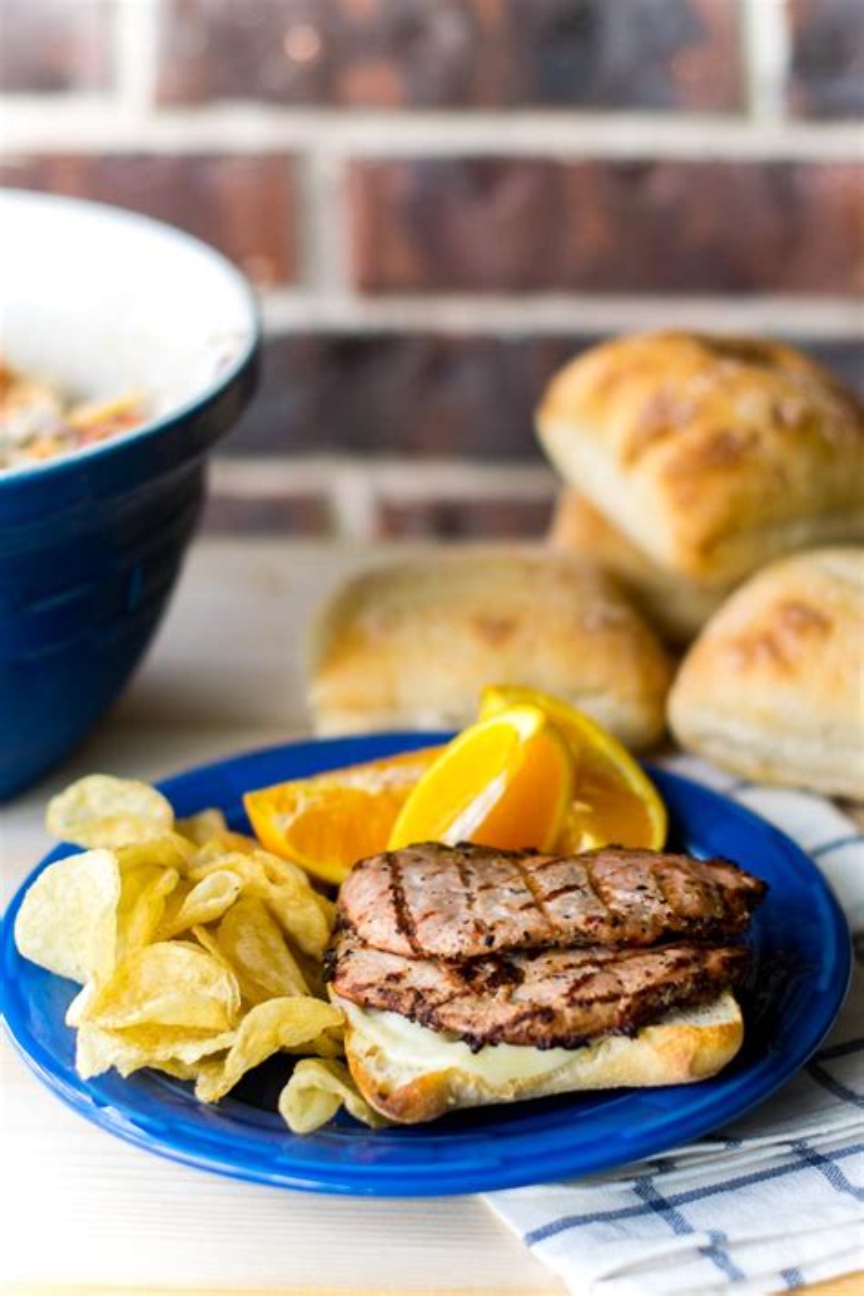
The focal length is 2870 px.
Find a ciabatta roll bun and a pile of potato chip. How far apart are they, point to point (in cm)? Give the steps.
Ciabatta roll bun: at (511, 1072), depth ≈ 74.5 cm
Pile of potato chip: at (186, 950), depth ≈ 78.5 cm
Offset in the image plane ≈ 9.2 cm
Depth offset = 78.5 − 74.5 = 4.0 cm
Total distance = √(offset in the image plane² + depth offset²) = √(9.2² + 4.0²) = 10.0 cm
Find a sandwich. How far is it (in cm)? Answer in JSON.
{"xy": [536, 974], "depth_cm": 74.9}
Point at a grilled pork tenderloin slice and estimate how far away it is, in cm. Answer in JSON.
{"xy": [540, 901], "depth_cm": 76.8}
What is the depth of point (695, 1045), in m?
0.746
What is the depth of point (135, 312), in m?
1.035
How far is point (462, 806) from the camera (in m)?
0.861
